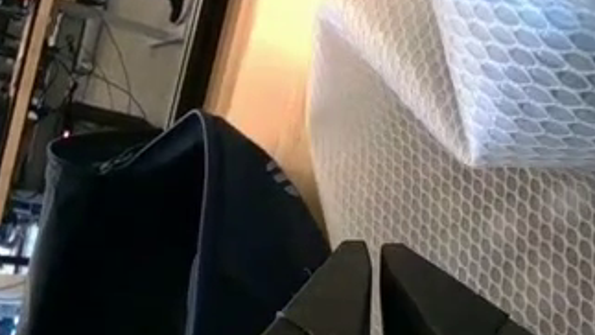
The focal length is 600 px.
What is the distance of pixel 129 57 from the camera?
12.105 feet

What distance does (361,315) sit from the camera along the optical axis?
0.074 metres

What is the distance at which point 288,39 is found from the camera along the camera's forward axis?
39.6 centimetres

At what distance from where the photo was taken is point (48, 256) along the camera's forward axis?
39.3 cm

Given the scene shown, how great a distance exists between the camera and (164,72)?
3144mm

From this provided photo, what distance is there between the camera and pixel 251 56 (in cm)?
44.5

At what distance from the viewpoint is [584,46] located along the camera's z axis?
0.339 feet
